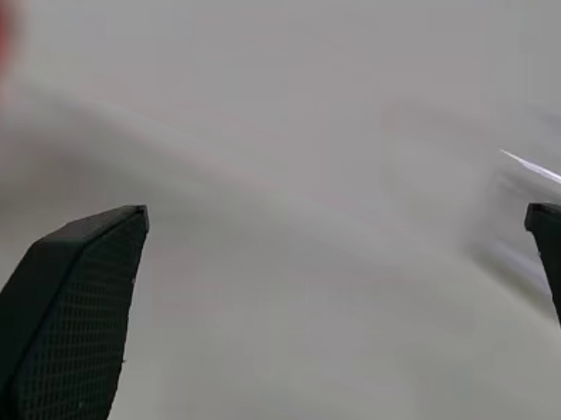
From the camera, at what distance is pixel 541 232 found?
0.322 feet

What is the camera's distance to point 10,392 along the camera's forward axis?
5.8cm

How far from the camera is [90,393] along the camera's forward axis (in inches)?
3.03

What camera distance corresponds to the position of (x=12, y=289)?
7.0cm

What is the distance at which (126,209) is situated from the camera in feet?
0.325

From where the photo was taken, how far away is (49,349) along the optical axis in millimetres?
65

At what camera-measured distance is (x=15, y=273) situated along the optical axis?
2.87 inches

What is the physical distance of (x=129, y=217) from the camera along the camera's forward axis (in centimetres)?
9.5

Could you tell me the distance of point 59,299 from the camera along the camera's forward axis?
0.068m
